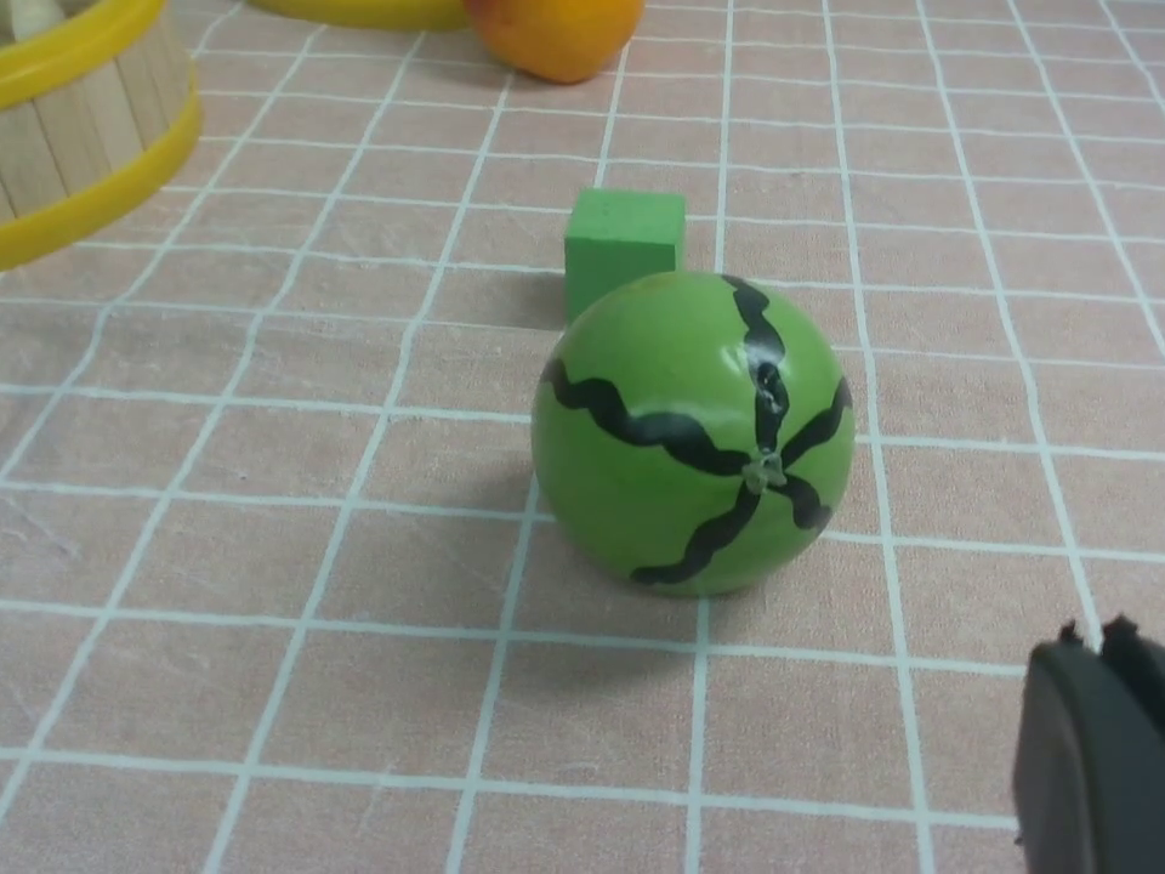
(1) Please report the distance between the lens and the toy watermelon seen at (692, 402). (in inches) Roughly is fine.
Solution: 9 in.
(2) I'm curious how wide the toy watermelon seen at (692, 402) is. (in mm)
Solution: 72 mm.
